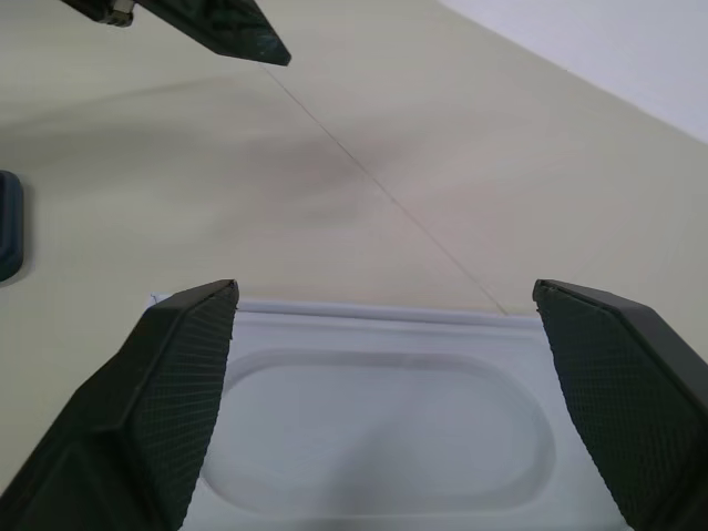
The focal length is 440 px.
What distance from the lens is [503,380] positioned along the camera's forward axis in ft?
0.598

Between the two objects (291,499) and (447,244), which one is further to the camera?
(447,244)

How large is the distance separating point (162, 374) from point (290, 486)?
9.6 centimetres

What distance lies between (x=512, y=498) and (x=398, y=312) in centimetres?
8.6

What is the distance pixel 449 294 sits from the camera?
21.7 centimetres

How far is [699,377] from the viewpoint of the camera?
0.061 meters

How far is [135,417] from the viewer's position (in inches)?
2.18

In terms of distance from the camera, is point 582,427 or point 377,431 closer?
point 582,427

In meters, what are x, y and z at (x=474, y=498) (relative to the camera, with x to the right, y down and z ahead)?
(0.041, 0.078, 0.147)

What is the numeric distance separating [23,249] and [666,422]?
0.244 metres

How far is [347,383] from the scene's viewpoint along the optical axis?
0.563 feet

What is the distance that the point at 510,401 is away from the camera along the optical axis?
0.176m

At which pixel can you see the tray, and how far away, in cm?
[377, 431], 15.9 cm

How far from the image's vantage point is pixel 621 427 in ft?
0.228

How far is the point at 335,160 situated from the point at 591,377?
0.243m

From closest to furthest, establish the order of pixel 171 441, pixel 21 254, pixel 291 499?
pixel 171 441
pixel 291 499
pixel 21 254

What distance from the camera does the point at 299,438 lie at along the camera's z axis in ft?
0.500

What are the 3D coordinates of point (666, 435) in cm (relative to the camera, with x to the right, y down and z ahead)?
(4.4, 2.4, 6.1)
